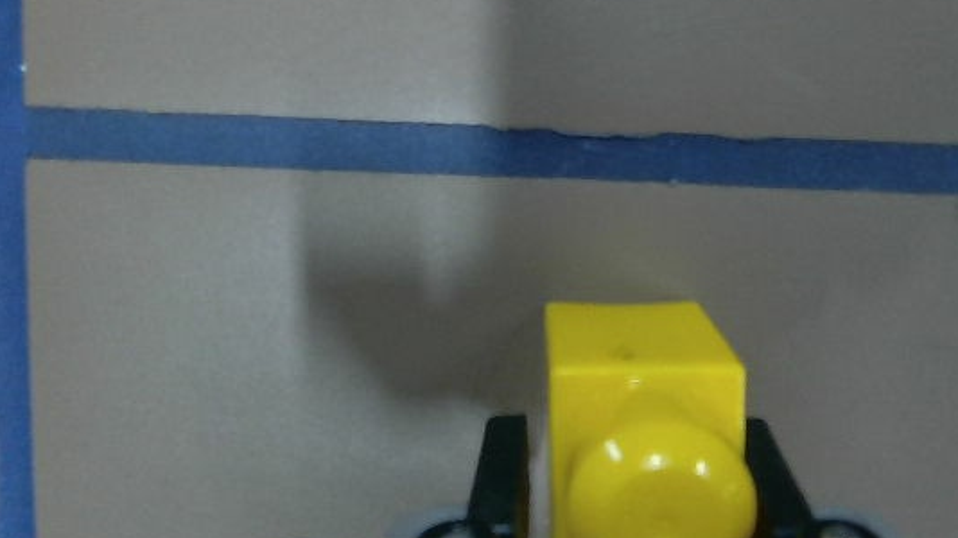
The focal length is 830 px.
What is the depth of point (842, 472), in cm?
17.3
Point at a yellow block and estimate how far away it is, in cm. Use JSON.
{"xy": [652, 486], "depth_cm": 12.0}
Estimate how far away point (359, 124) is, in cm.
16.1
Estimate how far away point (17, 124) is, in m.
0.158
